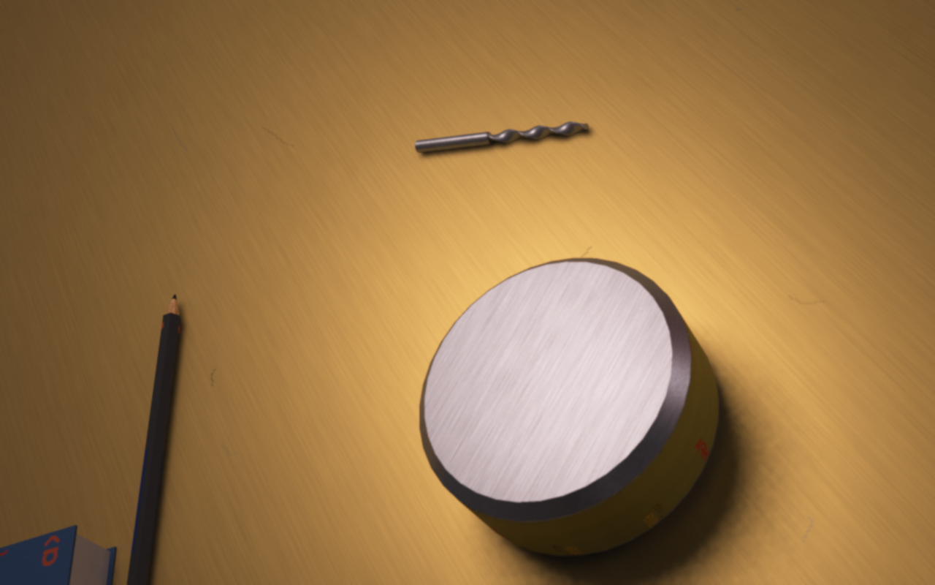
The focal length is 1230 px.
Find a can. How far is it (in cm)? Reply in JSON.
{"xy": [570, 407], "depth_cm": 34.4}
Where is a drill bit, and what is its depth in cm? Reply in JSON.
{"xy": [500, 137], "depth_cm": 45.8}
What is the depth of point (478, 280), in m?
0.431
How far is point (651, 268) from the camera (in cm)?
40.0
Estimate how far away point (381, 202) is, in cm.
47.3
